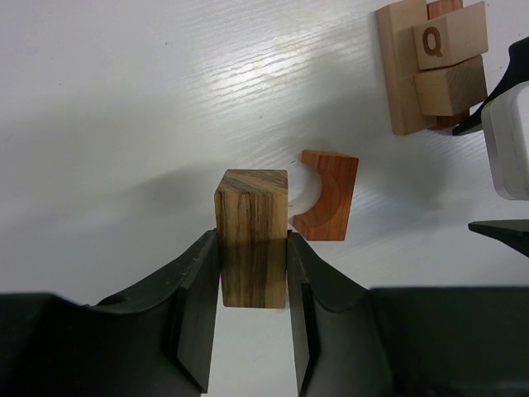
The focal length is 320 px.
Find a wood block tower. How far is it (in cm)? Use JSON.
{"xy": [435, 66], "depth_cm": 21.4}
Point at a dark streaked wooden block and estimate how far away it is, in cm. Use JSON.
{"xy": [253, 207], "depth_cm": 13.0}
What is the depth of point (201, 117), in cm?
21.0
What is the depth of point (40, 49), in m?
0.178
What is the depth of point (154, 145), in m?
0.207
